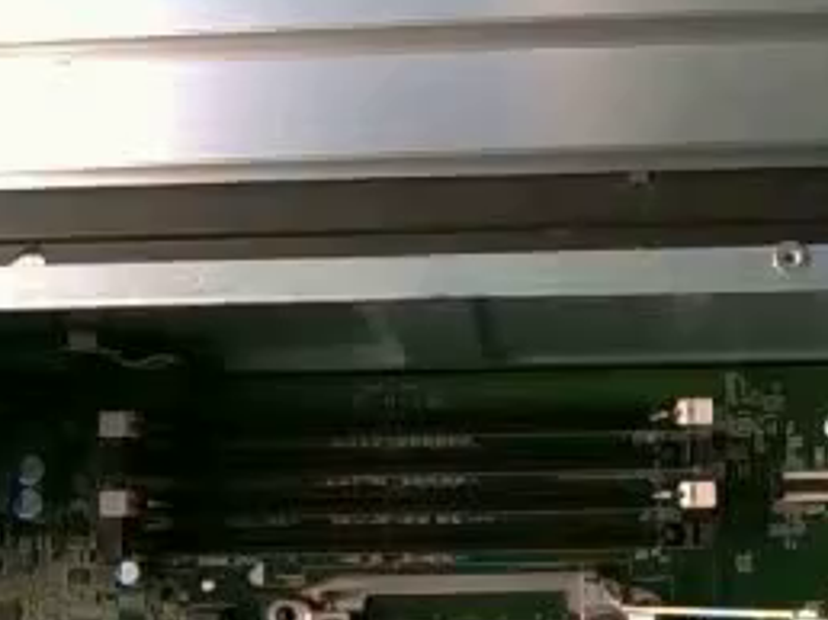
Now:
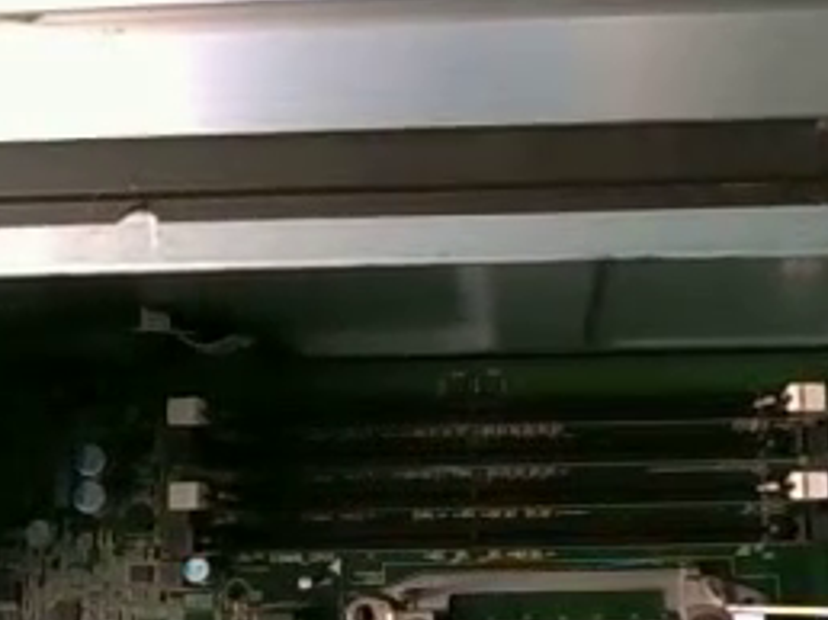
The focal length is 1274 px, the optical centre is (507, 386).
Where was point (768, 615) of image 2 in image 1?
[660, 615]
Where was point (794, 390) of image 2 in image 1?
[684, 405]
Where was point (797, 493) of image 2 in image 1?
[686, 501]
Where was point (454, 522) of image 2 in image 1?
[370, 527]
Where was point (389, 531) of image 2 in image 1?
[309, 536]
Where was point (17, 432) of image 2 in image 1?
out of view
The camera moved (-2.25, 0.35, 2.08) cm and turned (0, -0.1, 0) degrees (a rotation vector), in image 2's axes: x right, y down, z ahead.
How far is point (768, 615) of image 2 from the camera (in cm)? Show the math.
In image 1: (660, 615)
Lens distortion: small
With the camera's turn undone = (660, 615) rotated by (0, 0.1, 0) degrees = (662, 615)
Shift in x = 662 - 768 = -106 px
Pixels from centre = 662 - 507 = 155 px
Depth = (focal length × move right - pixels from centre × move ahead) / shift = (1274 × (-2.25) - 155 × 2.08) / (-106) = (-2866.5 - 322.4) / (-106) = -3188.9 / (-106) = 30.1 cm
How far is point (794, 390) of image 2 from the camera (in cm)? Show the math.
In image 1: (684, 405)
Lens distortion: small
With the camera's turn undone = (684, 405) rotated by (0, 0.1, 0) degrees = (686, 405)
Shift in x = 686 - 794 = -108 px
Pixels from centre = 686 - 507 = 179 px
Depth = (focal length × move right - pixels from centre × move ahead) / shift = (1274 × (-2.25) - 179 × 2.08) / (-108) = (-2866.5 - 372.32) / (-108) = -3238.82 / (-108) = 30.0 cm
